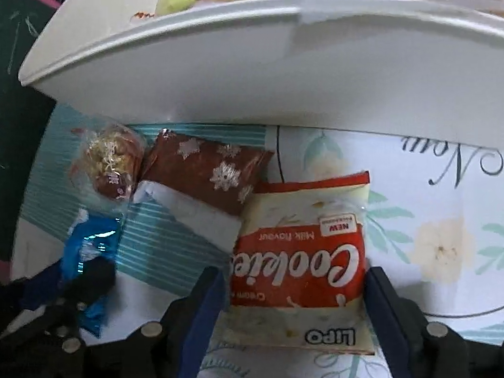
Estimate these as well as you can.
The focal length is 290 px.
Prompt: If the image were flipped top to bottom before planning, on which side, left or right, would the white bin seen at (387, 67) appear? Return JSON.
Response: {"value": "right"}

Prompt: If the image were mistakenly rotated 180 degrees, which side of centre would the white bin seen at (387, 67) land on, right or left? Return JSON.
Response: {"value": "left"}

